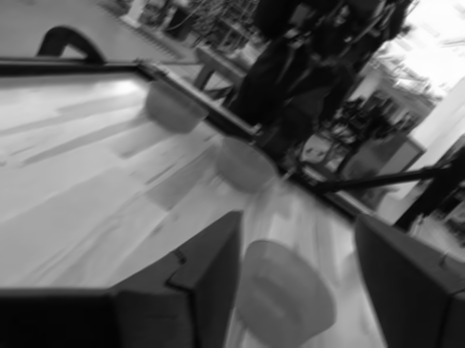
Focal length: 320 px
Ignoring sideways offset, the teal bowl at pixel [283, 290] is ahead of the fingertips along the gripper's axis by 22.4 centimeters.
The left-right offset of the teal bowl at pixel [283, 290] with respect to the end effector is 0.1 centimeters to the left.
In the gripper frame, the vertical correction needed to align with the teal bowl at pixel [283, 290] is 21.4 centimeters down.
